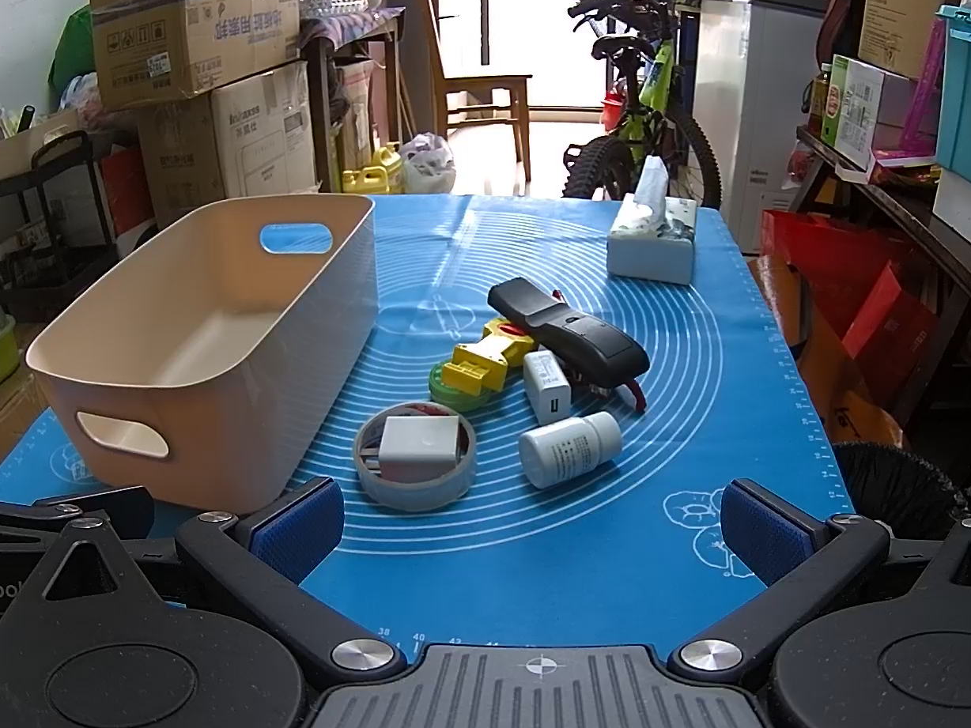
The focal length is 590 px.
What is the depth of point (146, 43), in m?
0.839
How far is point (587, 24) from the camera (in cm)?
145.2
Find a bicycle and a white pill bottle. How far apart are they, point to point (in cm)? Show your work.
Bicycle: at (640, 110), depth ≈ 118.4 cm
White pill bottle: at (570, 450), depth ≈ 36.3 cm
Gap across the image ≈ 60.4 cm
Depth gap = 118.4 - 36.3 = 82.1 cm
Straight-line distance = √(gap across the image² + depth gap²) = √(60.4² + 82.1²) = 101.9 cm
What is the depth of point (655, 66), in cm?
135.5
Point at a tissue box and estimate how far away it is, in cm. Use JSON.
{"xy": [653, 248], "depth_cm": 60.0}
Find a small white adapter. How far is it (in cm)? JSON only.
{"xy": [549, 386], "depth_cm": 41.1}
